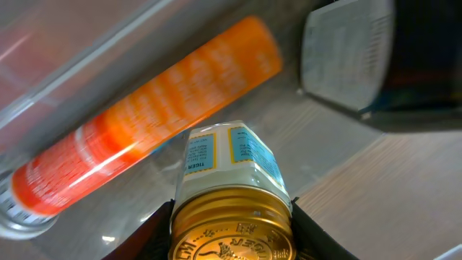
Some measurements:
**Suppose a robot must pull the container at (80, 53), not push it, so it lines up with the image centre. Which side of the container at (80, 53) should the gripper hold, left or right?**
right

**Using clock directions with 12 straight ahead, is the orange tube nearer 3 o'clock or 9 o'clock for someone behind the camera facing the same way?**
9 o'clock

